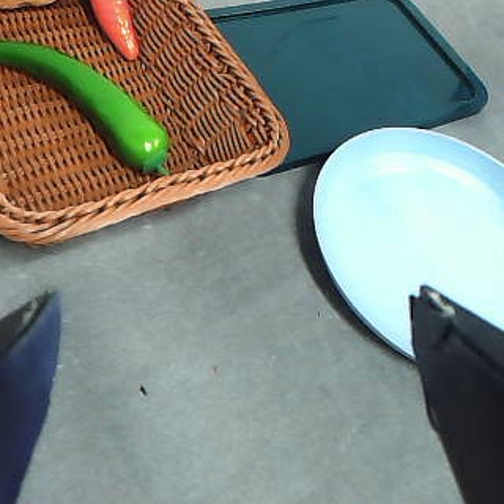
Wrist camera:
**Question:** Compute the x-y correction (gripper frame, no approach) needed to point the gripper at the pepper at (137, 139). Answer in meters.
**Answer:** left 0.061 m, down 0.063 m

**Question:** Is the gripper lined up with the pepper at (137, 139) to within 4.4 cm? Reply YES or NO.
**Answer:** NO

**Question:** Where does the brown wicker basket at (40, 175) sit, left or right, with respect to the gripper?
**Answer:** left

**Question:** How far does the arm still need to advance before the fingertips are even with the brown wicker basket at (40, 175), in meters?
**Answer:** 0.286 m

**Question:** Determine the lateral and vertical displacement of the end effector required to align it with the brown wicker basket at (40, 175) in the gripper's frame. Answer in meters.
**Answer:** left 0.119 m, down 0.083 m

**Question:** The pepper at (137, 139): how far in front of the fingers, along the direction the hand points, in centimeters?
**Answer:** 29.6 cm

